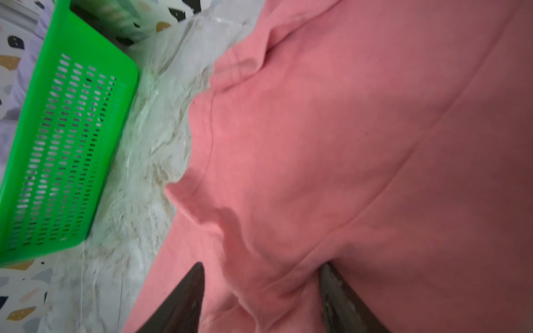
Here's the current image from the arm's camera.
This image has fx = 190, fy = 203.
toward the coral cloth located at 361,120, the camera-relative depth direction for the green basket located at 84,79: closer
With respect to the fingertips, the coral cloth located at 361,120 shows up on the right side of the frame.
The vertical direction in the image that takes the gripper away from the coral cloth located at 361,120 is down.
As viewed by the camera, the green basket located at 84,79 sits, relative to the gripper fingers, on the left.
